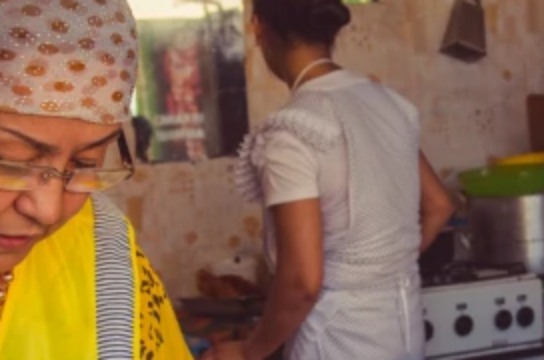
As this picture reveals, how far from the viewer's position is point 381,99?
3.05 m

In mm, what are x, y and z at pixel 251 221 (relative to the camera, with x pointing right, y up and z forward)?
(-91, -182, 4793)

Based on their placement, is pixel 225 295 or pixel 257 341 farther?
pixel 225 295

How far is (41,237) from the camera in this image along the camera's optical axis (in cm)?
141

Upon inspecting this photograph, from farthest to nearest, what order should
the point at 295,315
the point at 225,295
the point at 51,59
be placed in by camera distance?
the point at 225,295 → the point at 295,315 → the point at 51,59

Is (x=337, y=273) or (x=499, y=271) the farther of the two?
(x=499, y=271)

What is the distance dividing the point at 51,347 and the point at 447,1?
391 cm

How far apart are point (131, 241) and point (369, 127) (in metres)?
1.42

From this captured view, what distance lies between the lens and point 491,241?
4.60m

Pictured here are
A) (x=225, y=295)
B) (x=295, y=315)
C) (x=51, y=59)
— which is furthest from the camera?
(x=225, y=295)

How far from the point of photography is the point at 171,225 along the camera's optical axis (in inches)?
184

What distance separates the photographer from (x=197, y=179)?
15.4 ft

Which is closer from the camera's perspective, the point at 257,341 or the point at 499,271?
the point at 257,341

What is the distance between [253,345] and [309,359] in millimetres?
163

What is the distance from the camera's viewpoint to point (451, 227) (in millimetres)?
4567

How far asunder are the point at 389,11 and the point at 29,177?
384 centimetres

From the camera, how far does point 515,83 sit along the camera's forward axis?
5.28 m

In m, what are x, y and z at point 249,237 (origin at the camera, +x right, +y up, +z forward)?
(-0.10, -0.25, 4.79)

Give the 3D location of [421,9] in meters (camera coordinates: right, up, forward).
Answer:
(0.70, 0.80, 5.05)

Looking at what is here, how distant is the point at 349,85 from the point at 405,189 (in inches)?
13.4

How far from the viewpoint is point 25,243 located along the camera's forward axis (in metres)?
1.39

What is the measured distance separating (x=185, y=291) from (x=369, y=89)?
1.93 m

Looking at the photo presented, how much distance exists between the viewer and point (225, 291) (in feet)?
14.1
